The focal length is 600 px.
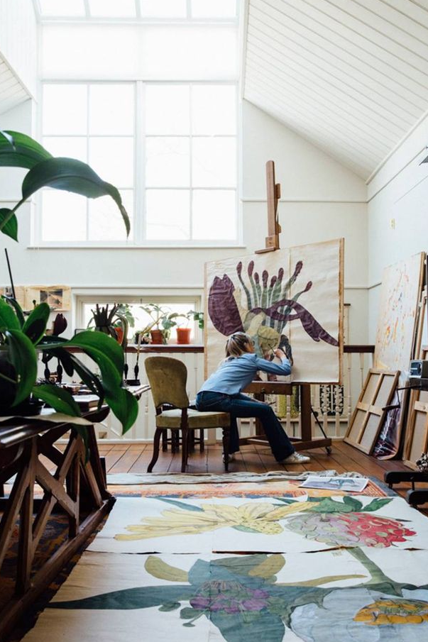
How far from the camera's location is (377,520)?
2630 millimetres

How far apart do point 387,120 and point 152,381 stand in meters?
3.09

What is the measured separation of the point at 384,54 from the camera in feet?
14.6

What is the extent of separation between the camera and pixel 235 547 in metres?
2.25

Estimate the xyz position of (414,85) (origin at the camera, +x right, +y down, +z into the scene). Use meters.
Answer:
(1.49, -1.75, 4.47)

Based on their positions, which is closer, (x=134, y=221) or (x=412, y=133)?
(x=412, y=133)

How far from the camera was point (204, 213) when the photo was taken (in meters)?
7.26

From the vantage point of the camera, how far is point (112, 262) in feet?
22.8

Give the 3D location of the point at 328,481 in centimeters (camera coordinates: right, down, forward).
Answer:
(66, 92, 341)

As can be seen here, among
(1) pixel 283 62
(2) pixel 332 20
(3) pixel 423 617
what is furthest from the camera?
(1) pixel 283 62

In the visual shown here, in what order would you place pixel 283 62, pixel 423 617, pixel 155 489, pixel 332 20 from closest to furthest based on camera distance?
pixel 423 617
pixel 155 489
pixel 332 20
pixel 283 62

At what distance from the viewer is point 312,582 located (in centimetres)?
191

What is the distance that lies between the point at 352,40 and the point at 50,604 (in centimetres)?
434

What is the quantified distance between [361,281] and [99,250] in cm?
304

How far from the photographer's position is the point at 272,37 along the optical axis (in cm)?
533

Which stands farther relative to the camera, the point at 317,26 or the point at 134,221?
the point at 134,221

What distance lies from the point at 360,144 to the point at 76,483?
16.0 ft

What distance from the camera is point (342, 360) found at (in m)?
4.33

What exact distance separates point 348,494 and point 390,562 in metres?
1.07

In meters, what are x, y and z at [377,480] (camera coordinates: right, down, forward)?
(0.98, 0.95, 3.56)

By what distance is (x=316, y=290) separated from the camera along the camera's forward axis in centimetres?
455

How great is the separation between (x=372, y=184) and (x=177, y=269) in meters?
2.39

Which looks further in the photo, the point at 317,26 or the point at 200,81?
the point at 200,81
